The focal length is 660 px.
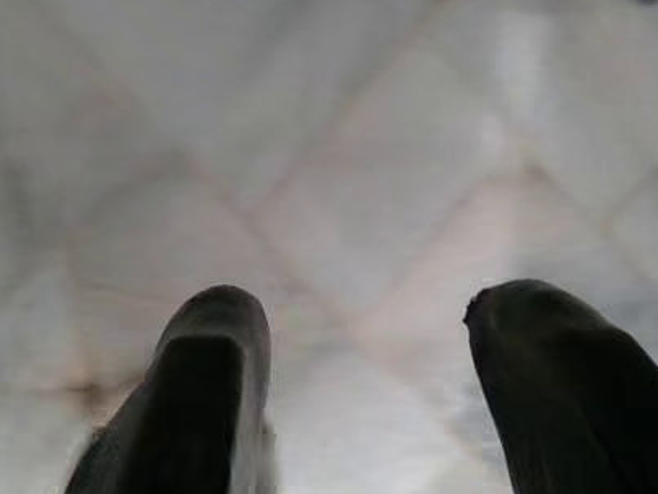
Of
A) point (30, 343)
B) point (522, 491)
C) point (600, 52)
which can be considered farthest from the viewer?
point (600, 52)

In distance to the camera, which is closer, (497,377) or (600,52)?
(497,377)

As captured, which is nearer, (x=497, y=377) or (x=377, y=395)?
(x=497, y=377)

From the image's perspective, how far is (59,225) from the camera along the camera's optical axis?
617 mm

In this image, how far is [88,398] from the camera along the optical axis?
609 mm

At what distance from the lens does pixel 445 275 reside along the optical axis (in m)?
0.676

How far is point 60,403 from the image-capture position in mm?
603

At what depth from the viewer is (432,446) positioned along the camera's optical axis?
2.165ft

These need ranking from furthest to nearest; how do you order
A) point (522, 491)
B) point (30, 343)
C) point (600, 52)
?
point (600, 52) > point (30, 343) > point (522, 491)

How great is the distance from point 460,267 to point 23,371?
445 millimetres

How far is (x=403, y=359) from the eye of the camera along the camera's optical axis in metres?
0.662

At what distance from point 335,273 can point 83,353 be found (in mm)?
259

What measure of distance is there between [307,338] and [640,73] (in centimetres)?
53.0

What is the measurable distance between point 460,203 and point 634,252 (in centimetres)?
21.3

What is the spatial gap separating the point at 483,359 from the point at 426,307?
57.8cm

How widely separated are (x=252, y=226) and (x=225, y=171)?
0.063 m

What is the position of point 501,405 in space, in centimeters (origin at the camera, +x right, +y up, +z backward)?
(2.4, -2.2, -9.2)

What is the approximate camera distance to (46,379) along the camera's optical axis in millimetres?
602

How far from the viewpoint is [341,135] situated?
67.9 centimetres

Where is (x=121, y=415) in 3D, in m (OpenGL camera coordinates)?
(-0.023, -0.018, -0.069)

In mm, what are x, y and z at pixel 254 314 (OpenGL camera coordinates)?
(-10, -9, -89)

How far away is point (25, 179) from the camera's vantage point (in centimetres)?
61.8

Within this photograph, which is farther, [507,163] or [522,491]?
[507,163]
